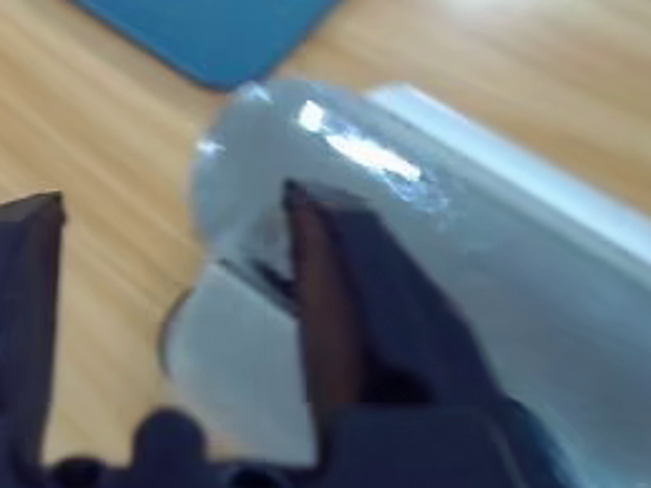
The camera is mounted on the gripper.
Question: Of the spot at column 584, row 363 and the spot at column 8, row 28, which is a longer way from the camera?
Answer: spot at column 8, row 28

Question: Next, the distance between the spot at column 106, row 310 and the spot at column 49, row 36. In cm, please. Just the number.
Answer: 19.5

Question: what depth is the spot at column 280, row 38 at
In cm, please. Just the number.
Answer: 44.7

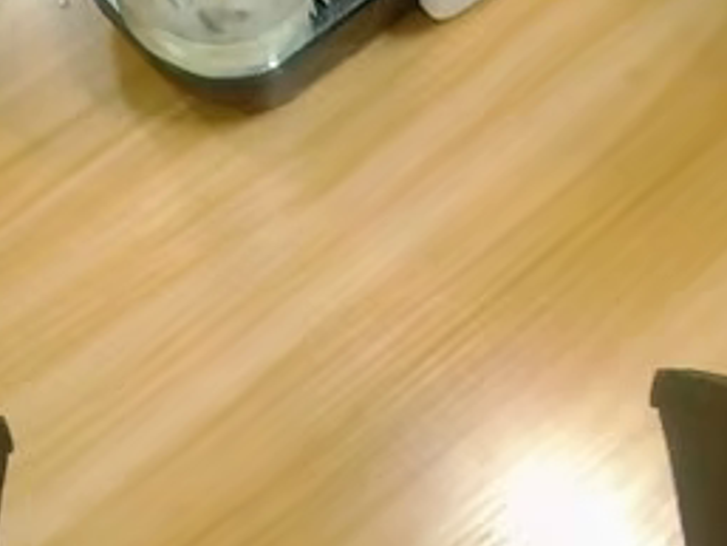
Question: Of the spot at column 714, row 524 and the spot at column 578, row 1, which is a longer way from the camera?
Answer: spot at column 578, row 1

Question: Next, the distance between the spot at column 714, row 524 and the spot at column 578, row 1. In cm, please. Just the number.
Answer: 29.6

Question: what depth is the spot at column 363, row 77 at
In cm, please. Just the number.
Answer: 33.5

